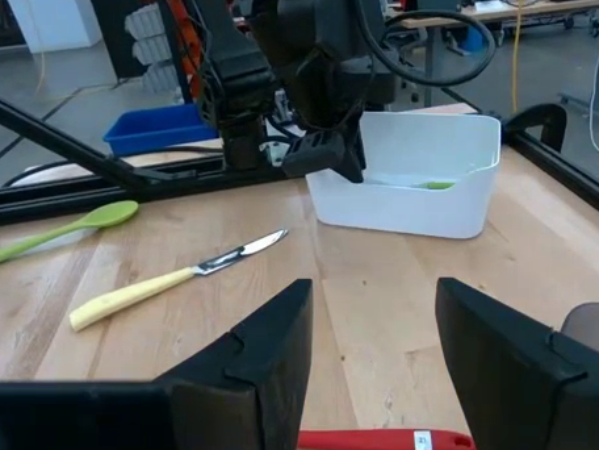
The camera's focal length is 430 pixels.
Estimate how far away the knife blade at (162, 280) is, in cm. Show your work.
True size ≈ 21.7 cm
Edges: (69, 321), (285, 229)
Size in the image = √((285 − 69)² + (321 − 229)²) = 235 px
Depth = focal length × true size ÷ size in the image = 430 × 21.7 ÷ 235 = 39.7 cm
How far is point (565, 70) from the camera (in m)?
3.50
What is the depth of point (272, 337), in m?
0.07
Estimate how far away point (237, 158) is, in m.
0.54
